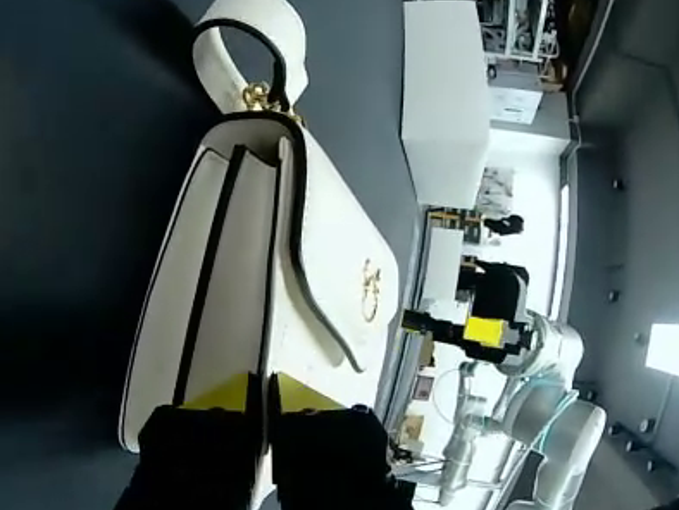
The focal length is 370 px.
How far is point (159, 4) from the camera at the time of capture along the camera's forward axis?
99 millimetres

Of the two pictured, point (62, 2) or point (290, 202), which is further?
point (290, 202)

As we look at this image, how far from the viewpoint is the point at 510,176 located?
17.116 ft

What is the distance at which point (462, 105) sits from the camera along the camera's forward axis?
55.2 centimetres

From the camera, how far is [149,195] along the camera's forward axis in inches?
4.49

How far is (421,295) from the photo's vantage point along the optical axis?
154.2 centimetres

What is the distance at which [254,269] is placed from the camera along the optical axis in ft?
0.376

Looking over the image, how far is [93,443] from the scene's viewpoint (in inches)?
3.80

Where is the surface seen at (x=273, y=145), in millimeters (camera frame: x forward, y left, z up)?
(127, 23, 40)

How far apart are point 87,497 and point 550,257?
5.900m

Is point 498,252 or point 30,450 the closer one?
point 30,450

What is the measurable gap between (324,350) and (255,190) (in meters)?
0.072

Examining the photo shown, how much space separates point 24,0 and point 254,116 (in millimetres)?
90

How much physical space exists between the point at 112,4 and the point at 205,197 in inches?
3.12

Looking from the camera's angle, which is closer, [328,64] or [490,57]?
[328,64]

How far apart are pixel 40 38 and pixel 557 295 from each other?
585.7 centimetres

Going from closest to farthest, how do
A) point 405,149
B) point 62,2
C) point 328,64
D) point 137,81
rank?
point 62,2
point 137,81
point 328,64
point 405,149

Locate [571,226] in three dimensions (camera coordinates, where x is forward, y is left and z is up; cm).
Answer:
(473.4, -357.8, 39.3)

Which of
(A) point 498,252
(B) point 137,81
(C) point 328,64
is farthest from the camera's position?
(A) point 498,252

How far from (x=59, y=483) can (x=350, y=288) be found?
0.141 m

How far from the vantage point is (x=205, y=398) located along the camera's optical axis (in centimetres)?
8.7

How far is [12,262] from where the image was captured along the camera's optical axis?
0.067m

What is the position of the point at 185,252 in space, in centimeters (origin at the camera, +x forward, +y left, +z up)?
(12.2, 5.5, 0.1)
